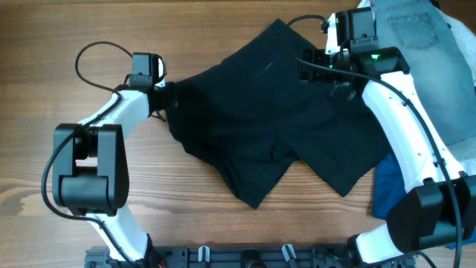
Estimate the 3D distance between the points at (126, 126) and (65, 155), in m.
0.120
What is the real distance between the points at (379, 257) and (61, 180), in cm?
55.0
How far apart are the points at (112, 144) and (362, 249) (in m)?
0.506
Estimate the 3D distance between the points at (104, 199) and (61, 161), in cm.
8.2
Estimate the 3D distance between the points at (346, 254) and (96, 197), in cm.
52.0
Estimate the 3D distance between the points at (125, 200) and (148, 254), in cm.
22.6
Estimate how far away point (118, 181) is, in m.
0.494
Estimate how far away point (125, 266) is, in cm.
68.4
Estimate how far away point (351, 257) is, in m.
0.699
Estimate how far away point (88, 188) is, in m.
0.482
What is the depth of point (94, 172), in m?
0.494
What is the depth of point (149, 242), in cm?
70.4
